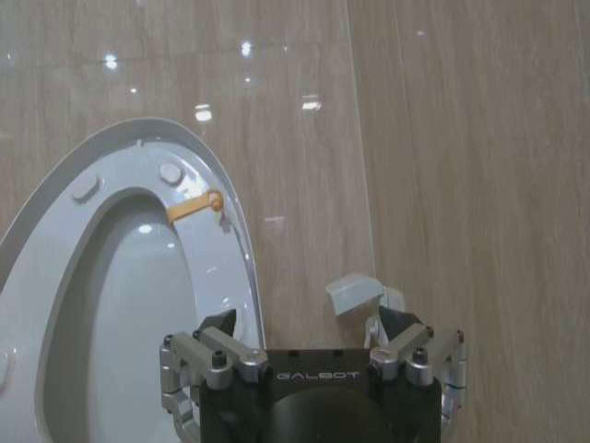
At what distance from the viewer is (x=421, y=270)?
1.905 feet

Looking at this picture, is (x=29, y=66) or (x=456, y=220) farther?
(x=29, y=66)

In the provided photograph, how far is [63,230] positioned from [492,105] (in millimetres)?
603

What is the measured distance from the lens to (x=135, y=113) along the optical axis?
2.423 ft

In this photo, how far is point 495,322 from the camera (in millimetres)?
392

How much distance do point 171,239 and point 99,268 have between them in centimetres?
11.2

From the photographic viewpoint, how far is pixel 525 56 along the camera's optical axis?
12.38 inches

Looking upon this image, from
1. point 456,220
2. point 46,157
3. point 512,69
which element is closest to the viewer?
point 512,69

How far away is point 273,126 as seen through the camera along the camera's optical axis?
771 mm

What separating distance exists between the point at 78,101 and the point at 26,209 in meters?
0.36

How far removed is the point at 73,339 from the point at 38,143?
18.92 inches

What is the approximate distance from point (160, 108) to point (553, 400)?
0.83 m

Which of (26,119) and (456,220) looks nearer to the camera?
(456,220)

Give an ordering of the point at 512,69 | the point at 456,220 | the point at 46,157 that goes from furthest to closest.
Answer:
the point at 46,157, the point at 456,220, the point at 512,69

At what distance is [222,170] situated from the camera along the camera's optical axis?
47.2cm

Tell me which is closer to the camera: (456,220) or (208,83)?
(456,220)

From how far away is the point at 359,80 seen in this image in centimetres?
80.7

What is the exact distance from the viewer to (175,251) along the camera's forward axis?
18.72 inches

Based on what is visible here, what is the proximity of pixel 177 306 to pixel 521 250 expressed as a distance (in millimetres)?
465

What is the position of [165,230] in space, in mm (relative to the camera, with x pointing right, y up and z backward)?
(-213, -7, -481)

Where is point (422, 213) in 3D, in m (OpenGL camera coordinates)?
(0.234, 0.015, -0.559)

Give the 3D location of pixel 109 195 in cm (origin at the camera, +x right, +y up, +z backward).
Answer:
(-29.1, 3.3, -45.9)

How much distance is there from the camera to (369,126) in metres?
0.79
